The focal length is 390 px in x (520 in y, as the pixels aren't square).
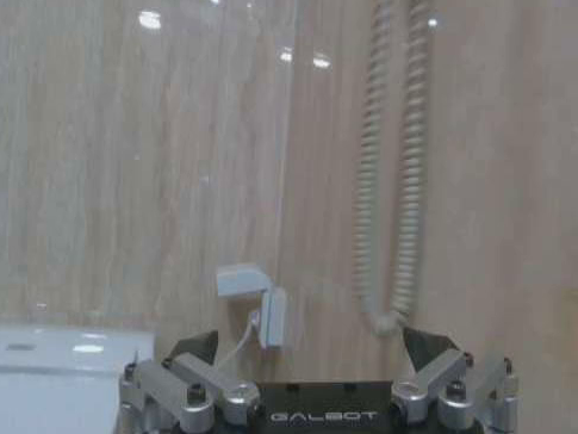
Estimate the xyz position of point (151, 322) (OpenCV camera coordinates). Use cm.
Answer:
(-32.9, 19.0, 93.1)

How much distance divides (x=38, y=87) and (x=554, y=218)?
1032 mm

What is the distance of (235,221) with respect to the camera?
97.6 centimetres

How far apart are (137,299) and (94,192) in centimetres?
21.4

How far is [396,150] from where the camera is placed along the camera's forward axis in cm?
37.3

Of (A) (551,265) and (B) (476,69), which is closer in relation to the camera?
(A) (551,265)

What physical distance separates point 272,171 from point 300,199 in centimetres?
19.5

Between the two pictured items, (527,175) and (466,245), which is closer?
(527,175)

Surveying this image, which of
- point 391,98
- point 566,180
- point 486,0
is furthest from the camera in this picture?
point 391,98

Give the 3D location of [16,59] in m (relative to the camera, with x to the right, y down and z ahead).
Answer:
(-0.631, -0.274, 0.900)

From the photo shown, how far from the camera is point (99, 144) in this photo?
0.921 metres

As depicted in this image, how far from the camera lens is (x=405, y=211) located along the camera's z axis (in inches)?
13.95

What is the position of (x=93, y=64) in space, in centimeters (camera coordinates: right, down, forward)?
(-46.7, -27.4, 93.0)

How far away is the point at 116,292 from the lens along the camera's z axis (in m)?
0.917

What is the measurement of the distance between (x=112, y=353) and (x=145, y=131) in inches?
16.72

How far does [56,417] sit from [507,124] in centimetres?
65.0

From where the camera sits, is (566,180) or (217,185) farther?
(217,185)

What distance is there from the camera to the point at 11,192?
0.881 m

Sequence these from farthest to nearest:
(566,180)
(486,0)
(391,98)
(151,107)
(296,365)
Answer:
(151,107) → (296,365) → (391,98) → (486,0) → (566,180)

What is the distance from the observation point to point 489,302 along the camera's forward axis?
262 millimetres

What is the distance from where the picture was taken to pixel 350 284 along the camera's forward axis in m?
0.524

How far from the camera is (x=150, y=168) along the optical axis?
941mm

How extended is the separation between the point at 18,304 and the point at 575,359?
1.026 m
